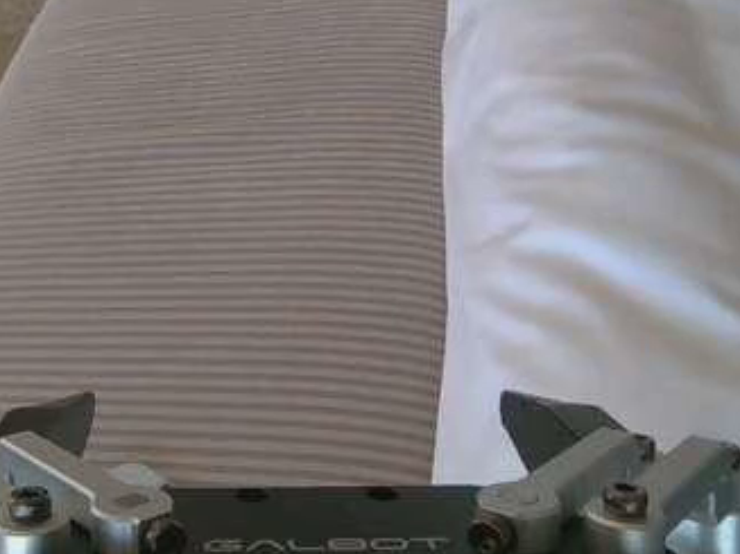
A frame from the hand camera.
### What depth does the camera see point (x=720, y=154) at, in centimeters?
40.3 cm

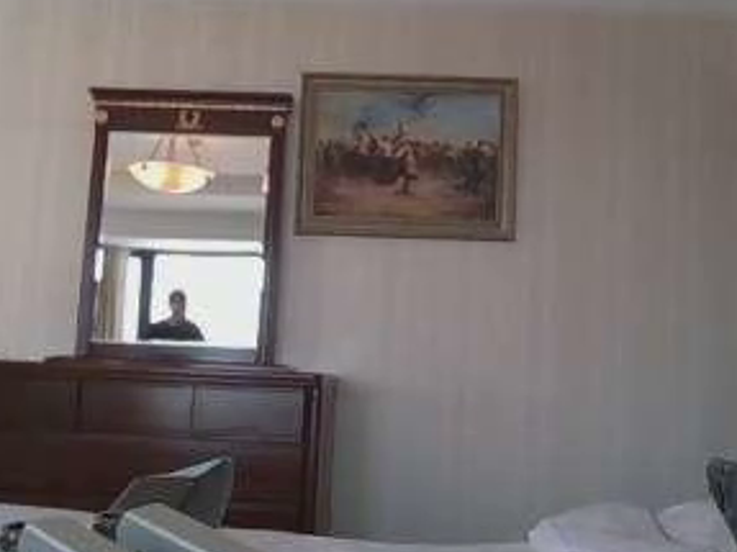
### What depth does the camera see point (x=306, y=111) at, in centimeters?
368.4 cm

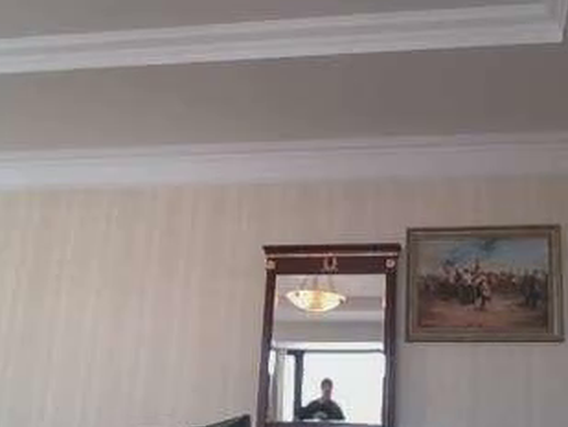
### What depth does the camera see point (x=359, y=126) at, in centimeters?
376.4 cm

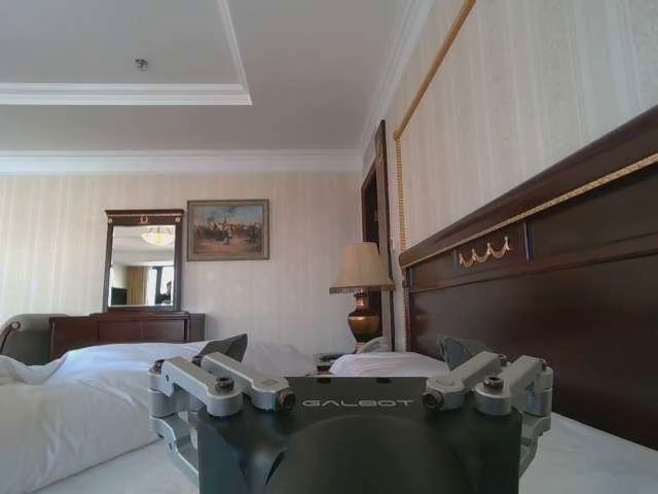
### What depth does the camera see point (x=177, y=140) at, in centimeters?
371.3 cm

